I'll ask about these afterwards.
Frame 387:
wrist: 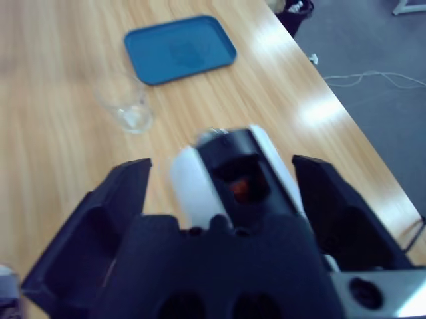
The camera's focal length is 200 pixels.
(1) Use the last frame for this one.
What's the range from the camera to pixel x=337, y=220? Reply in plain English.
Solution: 7.8 cm from the camera.
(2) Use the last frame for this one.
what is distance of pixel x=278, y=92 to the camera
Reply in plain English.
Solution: Depth: 46.1 cm.
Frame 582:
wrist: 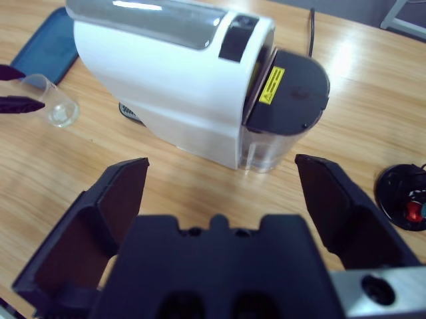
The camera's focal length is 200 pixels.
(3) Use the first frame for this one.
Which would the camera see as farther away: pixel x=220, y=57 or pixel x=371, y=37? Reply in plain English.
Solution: That would be pixel x=371, y=37.
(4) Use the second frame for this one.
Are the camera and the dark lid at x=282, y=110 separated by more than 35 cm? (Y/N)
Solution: N
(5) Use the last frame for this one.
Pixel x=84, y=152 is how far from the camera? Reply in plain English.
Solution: I'd estimate 39.9 cm.
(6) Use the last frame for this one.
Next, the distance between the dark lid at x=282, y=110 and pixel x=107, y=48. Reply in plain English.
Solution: Around 18.5 cm, point to point.
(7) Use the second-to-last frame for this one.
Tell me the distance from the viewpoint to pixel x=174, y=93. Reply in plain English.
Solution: Approximately 43.7 cm.
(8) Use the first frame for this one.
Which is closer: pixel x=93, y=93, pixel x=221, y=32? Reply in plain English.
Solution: The nearer one is pixel x=93, y=93.
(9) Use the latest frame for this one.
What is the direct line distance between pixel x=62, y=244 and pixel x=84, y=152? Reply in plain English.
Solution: Roughly 41.0 cm in a straight line.
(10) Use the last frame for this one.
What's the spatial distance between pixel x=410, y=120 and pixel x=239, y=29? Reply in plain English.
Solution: Estimated: 39.4 cm.
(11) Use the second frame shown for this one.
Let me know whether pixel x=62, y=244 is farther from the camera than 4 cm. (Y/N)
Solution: Y
